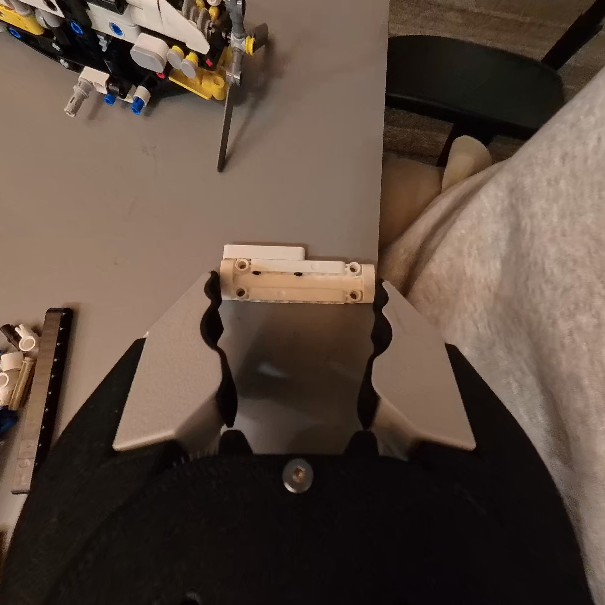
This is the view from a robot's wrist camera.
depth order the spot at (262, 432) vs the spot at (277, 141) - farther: The spot at (277, 141).
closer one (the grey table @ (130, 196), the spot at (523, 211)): The spot at (523, 211).
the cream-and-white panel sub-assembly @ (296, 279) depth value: 14.7 centimetres.
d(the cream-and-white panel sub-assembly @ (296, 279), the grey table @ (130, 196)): 11.4 centimetres.
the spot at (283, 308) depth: 14.8 centimetres.
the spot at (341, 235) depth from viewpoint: 16.0 centimetres.
